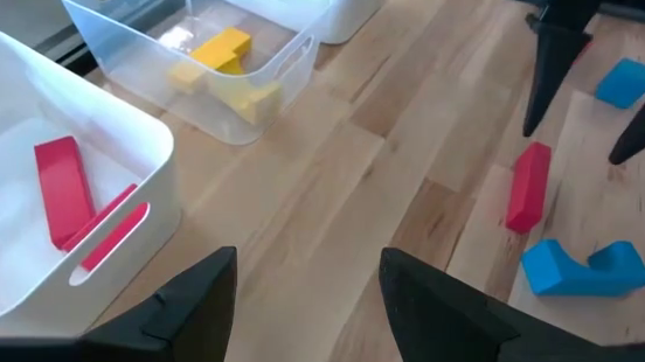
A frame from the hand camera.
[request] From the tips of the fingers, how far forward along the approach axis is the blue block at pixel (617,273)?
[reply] Approx. 115 mm.
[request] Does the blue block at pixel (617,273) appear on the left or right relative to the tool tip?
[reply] Pretty sure it's right.
